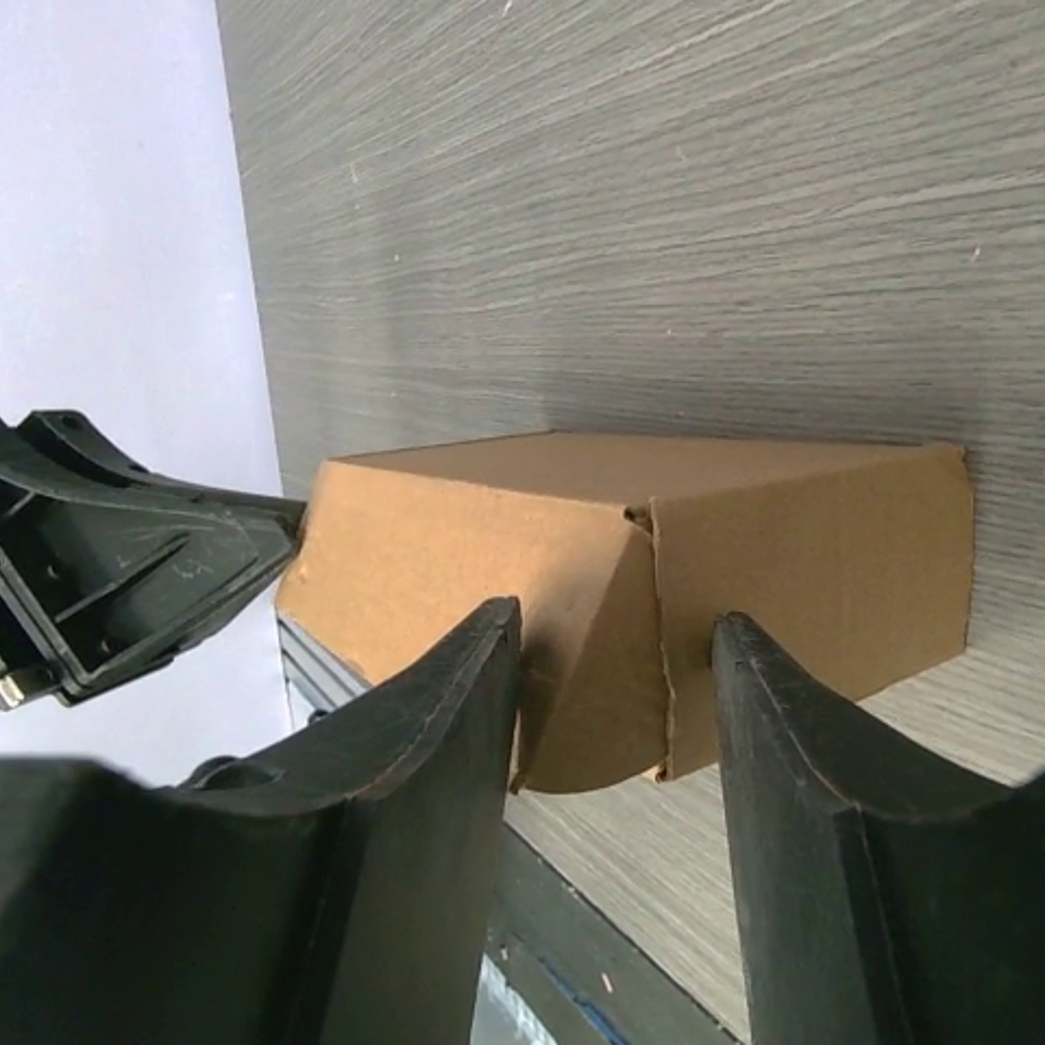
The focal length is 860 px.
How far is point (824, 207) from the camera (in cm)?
21.1
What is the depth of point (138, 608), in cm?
28.1
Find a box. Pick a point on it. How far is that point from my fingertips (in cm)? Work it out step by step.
Where the fingertips would meet: at (614, 624), depth ~ 14.9 cm
Box: at (630, 538), depth ~ 14.2 cm
Forward = object depth - fingertip depth = 14.2 - 14.9 = -0.7 cm
Right of the fingertips ~ 0.3 cm
Down from the fingertips ~ -1.5 cm
Distance = sqrt(forward**2 + right**2 + down**2) = sqrt((-0.7)**2 + 0.3**2 + (-1.5)**2) = 1.7 cm
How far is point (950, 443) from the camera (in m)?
0.195
